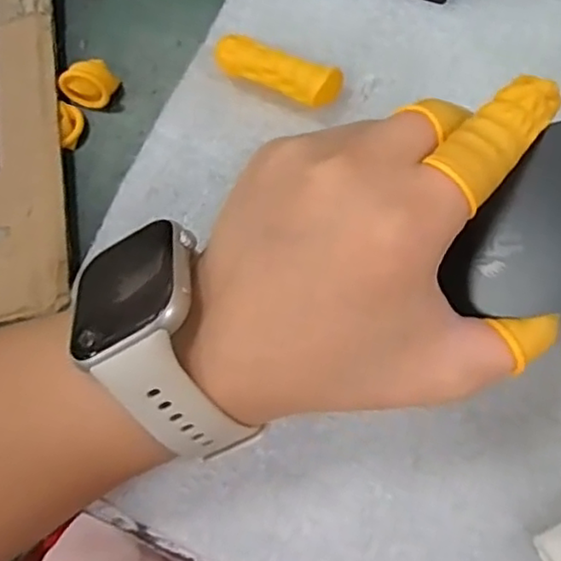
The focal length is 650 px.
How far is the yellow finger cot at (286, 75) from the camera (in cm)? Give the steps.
Edges: (214, 49), (340, 93)
Real size ≈ 5.4 cm
Size in pixels = √((340 − 214)² + (93 − 49)²) = 133 px
Depth = focal length × real size / size in pixels = 650 × 5.4 / 133 = 26.4 cm
